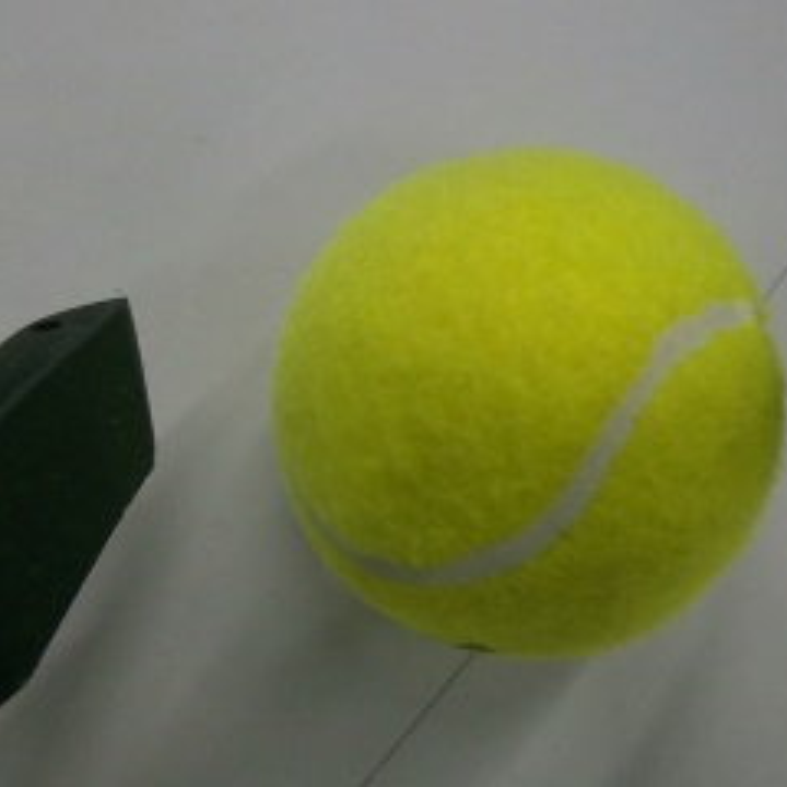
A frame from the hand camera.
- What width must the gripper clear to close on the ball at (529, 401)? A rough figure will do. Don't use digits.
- two inches
